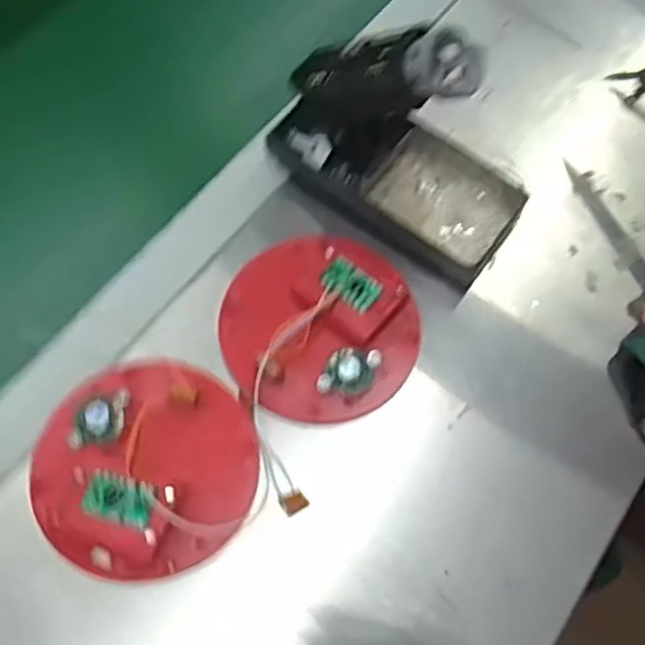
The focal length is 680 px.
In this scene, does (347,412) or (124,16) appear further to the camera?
(124,16)

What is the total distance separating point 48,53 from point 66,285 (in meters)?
0.19

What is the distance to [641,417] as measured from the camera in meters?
0.41

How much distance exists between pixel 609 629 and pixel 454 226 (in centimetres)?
80.1

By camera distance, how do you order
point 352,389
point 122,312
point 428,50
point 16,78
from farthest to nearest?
point 16,78 → point 122,312 → point 352,389 → point 428,50

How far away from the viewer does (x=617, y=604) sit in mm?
961

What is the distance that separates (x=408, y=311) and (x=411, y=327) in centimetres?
1.0

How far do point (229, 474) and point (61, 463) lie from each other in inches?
3.61

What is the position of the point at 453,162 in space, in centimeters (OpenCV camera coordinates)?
(9.1, -11.1, 47.3)

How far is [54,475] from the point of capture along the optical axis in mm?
378

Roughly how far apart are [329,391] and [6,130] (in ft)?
1.20

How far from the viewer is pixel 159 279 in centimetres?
45.7

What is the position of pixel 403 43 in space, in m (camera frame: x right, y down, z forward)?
(0.043, -0.149, 0.370)

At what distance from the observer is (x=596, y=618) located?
96.3cm

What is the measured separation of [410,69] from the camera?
361 mm

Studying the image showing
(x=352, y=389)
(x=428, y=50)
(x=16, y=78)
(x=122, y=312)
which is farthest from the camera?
(x=16, y=78)

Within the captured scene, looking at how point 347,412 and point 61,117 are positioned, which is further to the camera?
point 61,117

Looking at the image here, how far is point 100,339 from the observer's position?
0.44 metres

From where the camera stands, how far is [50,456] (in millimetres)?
382

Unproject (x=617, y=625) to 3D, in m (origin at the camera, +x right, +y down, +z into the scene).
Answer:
(0.435, 0.446, 0.960)

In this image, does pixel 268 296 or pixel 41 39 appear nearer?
pixel 268 296

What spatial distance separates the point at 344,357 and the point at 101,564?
0.574 feet

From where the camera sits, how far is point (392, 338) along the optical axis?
42.2 centimetres
